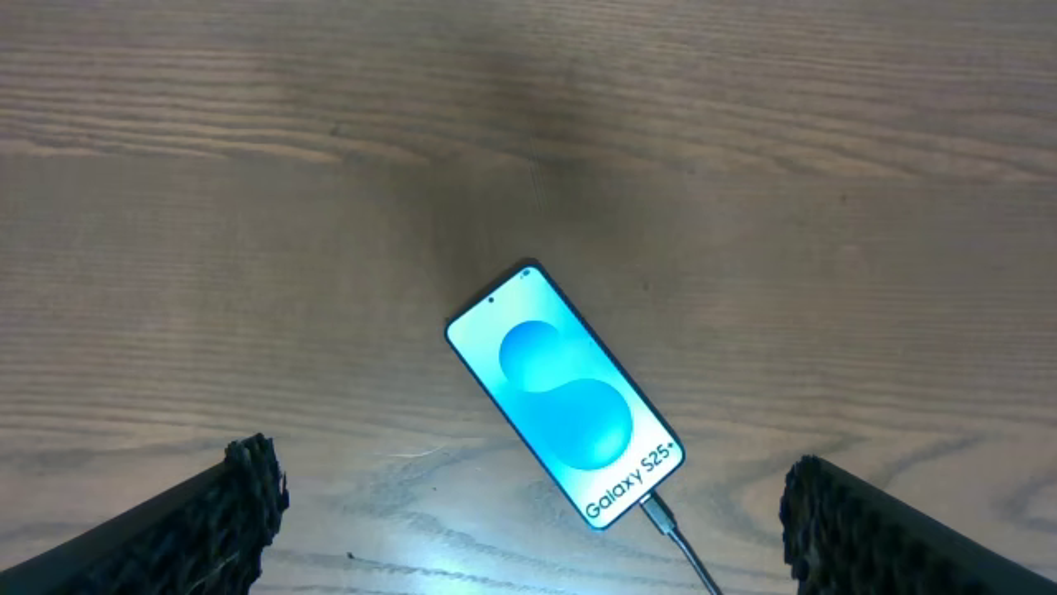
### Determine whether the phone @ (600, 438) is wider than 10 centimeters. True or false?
false

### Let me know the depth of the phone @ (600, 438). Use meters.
about 0.328 meters

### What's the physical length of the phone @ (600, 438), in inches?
about 6.3 inches

